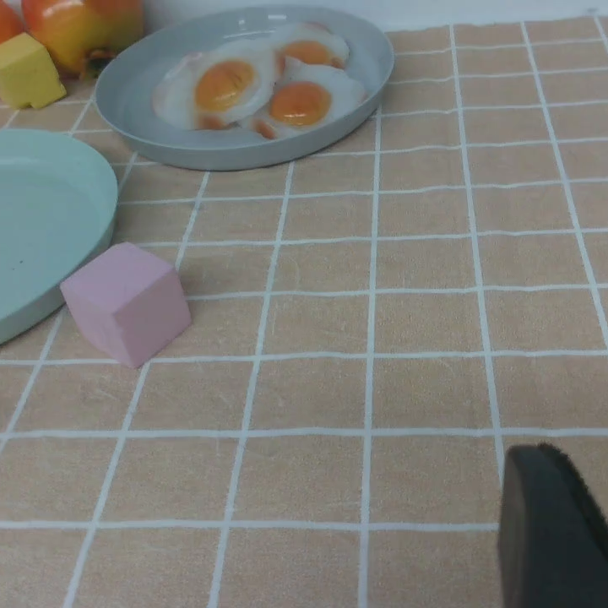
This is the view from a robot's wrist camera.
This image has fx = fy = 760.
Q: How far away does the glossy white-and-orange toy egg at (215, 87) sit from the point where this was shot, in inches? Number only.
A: 18.5
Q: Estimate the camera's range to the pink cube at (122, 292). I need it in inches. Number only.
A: 12.3
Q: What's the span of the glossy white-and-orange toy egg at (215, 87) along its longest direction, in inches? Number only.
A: 3.5
